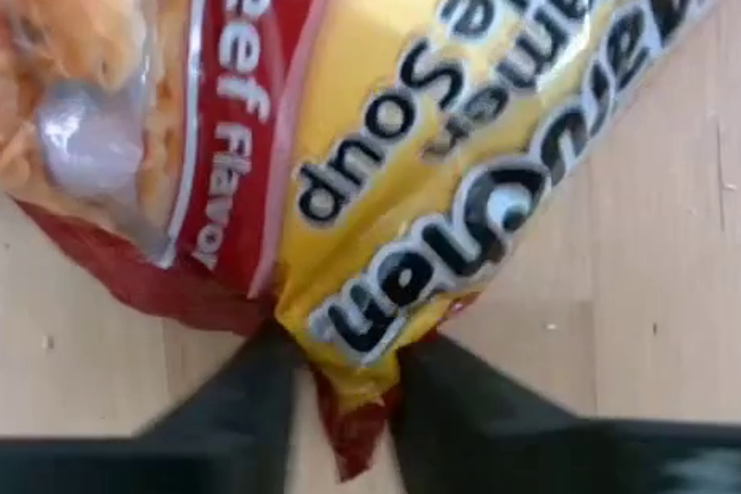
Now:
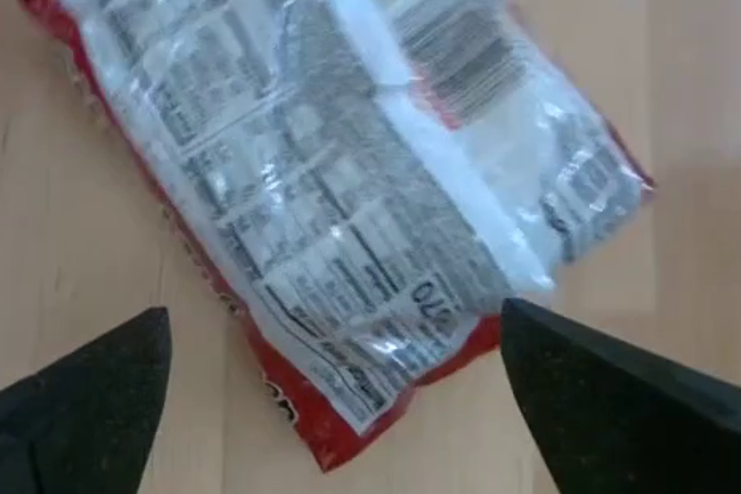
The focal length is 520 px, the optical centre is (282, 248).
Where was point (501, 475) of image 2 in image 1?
out of view
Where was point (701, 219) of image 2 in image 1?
out of view
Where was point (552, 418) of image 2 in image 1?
on the gripper
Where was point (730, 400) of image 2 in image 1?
on the gripper
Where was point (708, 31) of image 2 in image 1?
out of view
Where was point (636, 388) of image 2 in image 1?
on the gripper
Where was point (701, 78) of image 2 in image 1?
out of view
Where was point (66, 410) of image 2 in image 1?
on the gripper
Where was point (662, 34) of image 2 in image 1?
out of view
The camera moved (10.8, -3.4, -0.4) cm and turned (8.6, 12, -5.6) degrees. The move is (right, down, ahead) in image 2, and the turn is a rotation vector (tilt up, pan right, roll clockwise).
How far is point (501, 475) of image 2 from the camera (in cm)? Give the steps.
Match in image 1: out of view, so can't triangulate
Depth ≈ 14.5 cm
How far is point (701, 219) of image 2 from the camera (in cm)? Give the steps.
Match in image 1: out of view, so can't triangulate
Depth ≈ 16.8 cm
